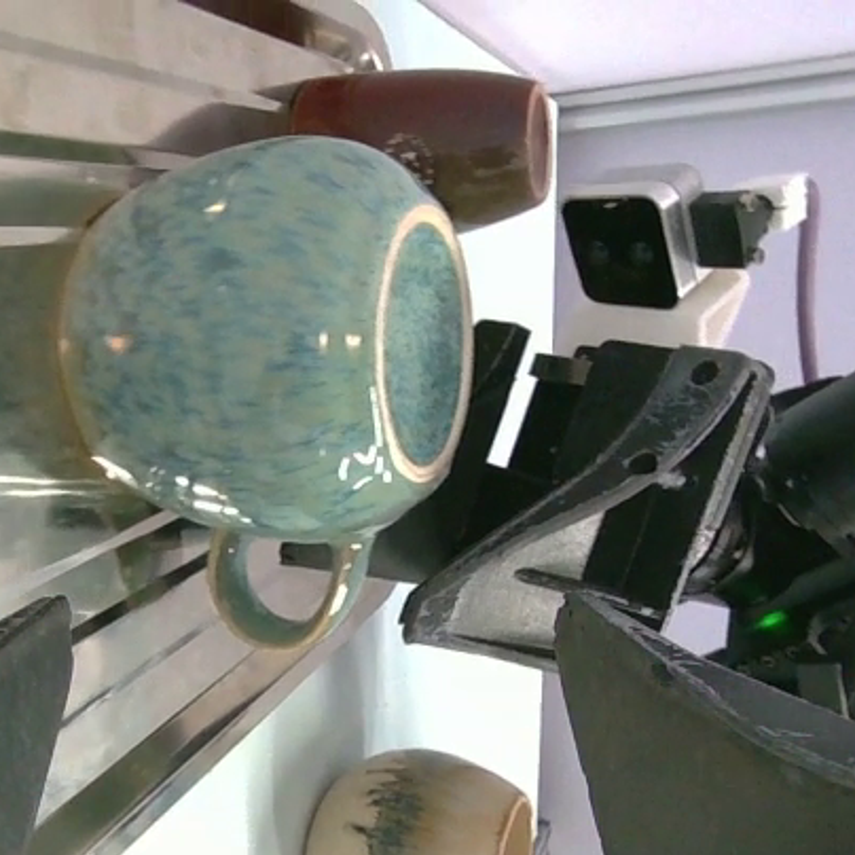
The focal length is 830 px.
From the tips of the fingers, how far is it to the mug near (265, 343)? (in millimeters)
62 millimetres
